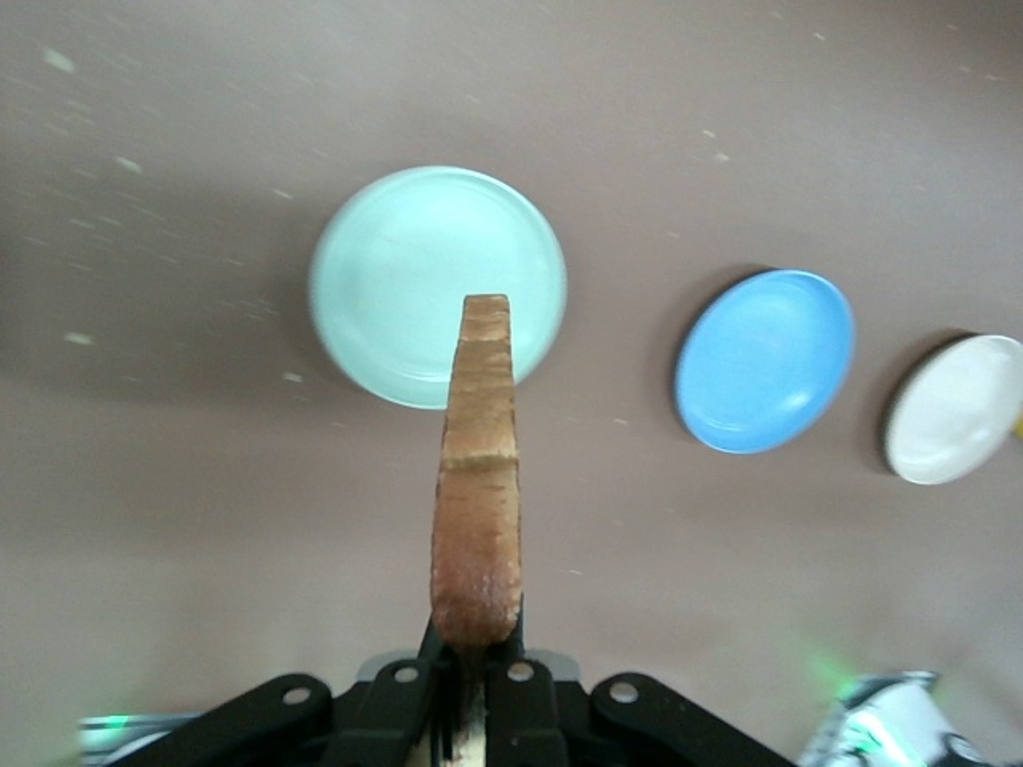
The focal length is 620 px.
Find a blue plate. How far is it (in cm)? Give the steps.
Position in the image: (764, 358)
Opposite edges: (708, 445), (820, 277)
Size in the image = √((820 - 708)² + (445 - 277)²) = 202 px
Real size ≈ 19.7 cm
Distance = focal length × real size / size in the image = 620 × 19.7 / 202 = 60.5 cm
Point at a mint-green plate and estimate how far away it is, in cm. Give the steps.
Position in the image: (427, 238)
Opposite edges: (317, 327), (557, 240)
Size in the image = √((557 - 317)² + (327 - 240)²) = 255 px
Real size ≈ 20.3 cm
Distance = focal length × real size / size in the image = 620 × 20.3 / 255 = 49.4 cm
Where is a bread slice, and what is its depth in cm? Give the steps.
Position in the image: (477, 566)
Opposite edges: (438, 472), (517, 472)
Size in the image = 517 - 438 = 79 px
Real size ≈ 1.8 cm
Distance = focal length × real size / size in the image = 620 × 1.8 / 79 = 14.1 cm
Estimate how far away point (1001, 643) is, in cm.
105.0
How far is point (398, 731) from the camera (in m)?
0.094
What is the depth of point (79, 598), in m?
0.547
